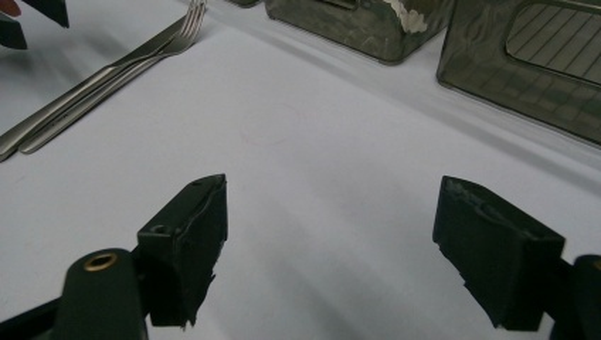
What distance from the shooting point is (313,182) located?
0.544 feet

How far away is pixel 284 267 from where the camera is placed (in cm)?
13.8

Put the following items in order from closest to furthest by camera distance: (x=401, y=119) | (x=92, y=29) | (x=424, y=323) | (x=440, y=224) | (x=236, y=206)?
(x=440, y=224) → (x=424, y=323) → (x=236, y=206) → (x=401, y=119) → (x=92, y=29)

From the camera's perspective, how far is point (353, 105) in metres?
0.200

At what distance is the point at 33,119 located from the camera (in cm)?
22.6

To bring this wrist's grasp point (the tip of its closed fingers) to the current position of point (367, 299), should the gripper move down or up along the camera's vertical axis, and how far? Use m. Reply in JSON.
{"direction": "down", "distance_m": 0.046}

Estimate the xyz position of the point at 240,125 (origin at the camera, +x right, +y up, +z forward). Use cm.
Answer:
(-3.9, 2.9, 20.3)

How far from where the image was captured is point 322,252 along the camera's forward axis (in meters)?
0.140

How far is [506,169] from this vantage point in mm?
155

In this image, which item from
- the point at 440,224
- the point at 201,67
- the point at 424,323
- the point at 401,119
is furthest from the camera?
the point at 201,67

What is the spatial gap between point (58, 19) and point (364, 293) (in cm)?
29.1

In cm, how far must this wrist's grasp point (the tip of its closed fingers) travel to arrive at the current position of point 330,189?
5.0

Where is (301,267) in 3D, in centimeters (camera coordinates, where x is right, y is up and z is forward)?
(0.0, -4.3, 13.7)

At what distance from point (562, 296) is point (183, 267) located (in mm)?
77

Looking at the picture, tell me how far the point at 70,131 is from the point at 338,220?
0.207m

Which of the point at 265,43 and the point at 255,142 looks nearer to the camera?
the point at 255,142

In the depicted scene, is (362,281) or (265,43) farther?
(265,43)

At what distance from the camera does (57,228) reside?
169mm

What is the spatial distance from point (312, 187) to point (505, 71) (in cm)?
12.3

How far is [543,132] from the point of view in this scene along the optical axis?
0.546 ft

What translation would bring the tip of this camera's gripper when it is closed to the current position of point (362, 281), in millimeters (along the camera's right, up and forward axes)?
(17, -40, 18)

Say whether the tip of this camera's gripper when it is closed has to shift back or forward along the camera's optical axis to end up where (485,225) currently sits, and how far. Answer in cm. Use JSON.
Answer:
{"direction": "back", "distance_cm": 3.8}

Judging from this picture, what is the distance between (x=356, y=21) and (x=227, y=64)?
10.7 cm

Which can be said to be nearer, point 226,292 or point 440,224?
point 440,224

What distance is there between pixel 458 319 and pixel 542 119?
124 mm

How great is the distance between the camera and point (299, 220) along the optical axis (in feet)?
0.501

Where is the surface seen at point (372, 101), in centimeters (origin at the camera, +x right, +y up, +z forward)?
(4.7, 4.5, 20.0)
